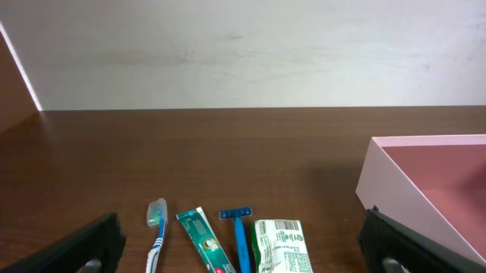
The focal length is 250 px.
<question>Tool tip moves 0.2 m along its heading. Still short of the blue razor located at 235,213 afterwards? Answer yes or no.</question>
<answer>no</answer>
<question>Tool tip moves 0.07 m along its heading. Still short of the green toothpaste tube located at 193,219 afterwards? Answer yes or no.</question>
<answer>yes</answer>
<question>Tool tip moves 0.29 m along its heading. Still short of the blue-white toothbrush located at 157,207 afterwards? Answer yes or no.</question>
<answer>no</answer>
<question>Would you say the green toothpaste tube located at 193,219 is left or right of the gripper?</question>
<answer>left</answer>
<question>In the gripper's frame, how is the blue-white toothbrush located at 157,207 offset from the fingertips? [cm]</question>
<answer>left 11.0 cm, down 14.8 cm, forward 17.3 cm</answer>
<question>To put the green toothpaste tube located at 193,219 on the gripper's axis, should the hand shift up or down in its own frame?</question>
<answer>down</answer>
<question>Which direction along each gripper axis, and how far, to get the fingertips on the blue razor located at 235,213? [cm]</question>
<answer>left 1.0 cm, down 15.1 cm, forward 16.5 cm</answer>
